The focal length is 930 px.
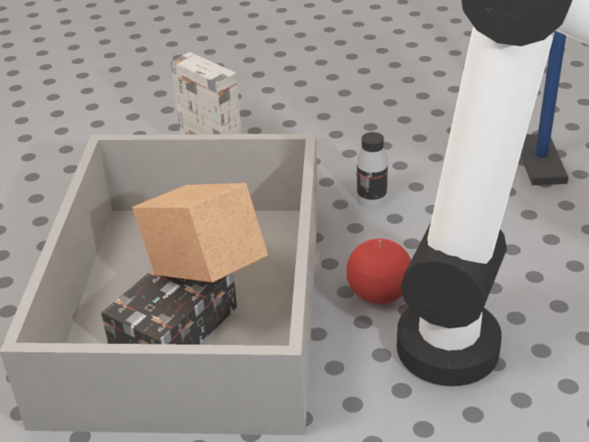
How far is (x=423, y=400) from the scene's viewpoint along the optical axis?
1005 millimetres

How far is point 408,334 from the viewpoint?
40.82 inches

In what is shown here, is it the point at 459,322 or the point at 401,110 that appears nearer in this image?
the point at 459,322

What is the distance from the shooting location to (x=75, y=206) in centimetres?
112.7

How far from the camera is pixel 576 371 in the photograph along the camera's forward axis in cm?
102.9

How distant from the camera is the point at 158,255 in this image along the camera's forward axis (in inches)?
41.94

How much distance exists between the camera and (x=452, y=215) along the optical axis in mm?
907

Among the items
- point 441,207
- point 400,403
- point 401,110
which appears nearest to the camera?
point 441,207

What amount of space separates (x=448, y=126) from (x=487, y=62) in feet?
2.133

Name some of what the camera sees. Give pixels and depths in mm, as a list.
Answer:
- box (201, 231): 979 mm
- bottle (372, 172): 1244 mm

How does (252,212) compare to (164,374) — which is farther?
(252,212)

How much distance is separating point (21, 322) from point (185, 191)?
0.778ft

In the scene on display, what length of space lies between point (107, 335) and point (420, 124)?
630 millimetres

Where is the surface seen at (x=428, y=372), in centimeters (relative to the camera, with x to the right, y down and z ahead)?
(14.6, 16.5, 101.2)

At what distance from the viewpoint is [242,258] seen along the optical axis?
1011 mm

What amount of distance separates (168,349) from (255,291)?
0.253 m

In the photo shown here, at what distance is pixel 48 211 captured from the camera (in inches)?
51.46

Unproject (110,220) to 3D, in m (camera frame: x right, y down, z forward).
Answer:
(-0.253, -0.001, 1.279)
